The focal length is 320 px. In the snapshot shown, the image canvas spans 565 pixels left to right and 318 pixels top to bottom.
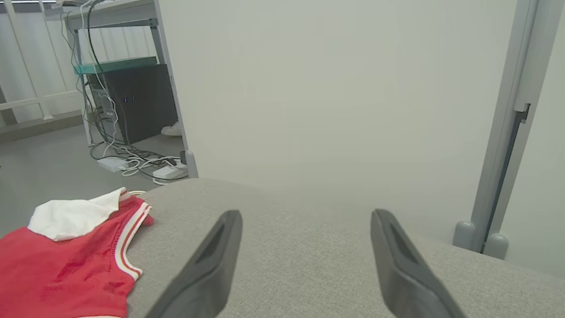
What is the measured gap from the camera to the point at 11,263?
0.341 metres

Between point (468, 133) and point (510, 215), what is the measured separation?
183 millimetres

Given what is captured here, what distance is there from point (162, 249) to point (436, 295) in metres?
0.407

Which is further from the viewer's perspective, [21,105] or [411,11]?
[21,105]

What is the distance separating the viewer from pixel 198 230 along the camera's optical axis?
0.459 meters

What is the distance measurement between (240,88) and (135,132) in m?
1.513

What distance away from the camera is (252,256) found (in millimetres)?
385

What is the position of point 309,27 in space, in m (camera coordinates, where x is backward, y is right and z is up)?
(-0.768, 0.064, 0.303)

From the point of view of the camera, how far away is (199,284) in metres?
0.074

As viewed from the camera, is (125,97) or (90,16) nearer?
(90,16)

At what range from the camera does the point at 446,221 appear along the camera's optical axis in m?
0.694

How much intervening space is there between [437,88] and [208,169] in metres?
0.844

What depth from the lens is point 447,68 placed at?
1.985 ft

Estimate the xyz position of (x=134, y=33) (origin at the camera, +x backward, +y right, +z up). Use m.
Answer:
(-2.842, -1.240, 1.044)

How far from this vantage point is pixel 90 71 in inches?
78.42

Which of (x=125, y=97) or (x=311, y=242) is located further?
(x=125, y=97)

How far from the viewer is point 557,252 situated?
1.814 feet
